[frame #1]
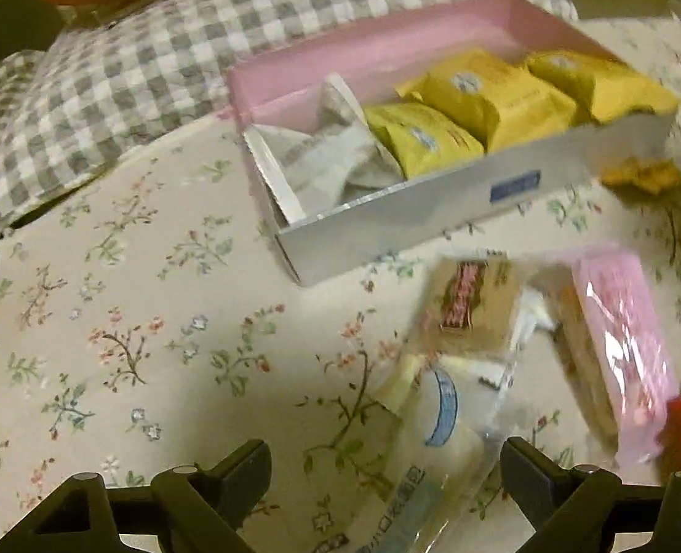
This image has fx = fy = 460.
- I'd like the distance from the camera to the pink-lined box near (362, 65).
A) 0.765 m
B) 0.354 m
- B)
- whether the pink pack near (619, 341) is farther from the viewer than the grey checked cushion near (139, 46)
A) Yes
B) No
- B)
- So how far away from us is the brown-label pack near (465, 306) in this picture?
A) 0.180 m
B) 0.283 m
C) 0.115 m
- A)
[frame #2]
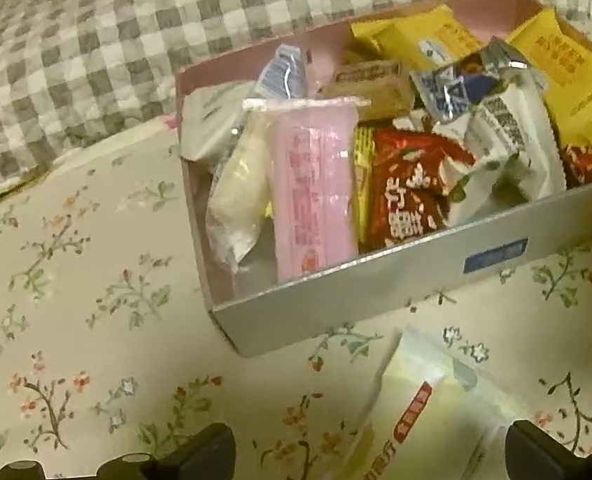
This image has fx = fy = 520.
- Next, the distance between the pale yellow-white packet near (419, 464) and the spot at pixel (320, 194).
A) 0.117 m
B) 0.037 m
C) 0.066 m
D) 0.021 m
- A)
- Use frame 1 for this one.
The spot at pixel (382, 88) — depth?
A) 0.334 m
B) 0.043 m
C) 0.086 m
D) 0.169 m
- A)
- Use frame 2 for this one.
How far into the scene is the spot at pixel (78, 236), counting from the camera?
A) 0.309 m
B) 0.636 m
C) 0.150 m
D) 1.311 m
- A)
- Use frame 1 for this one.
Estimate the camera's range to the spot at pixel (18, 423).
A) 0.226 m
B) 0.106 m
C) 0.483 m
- A)
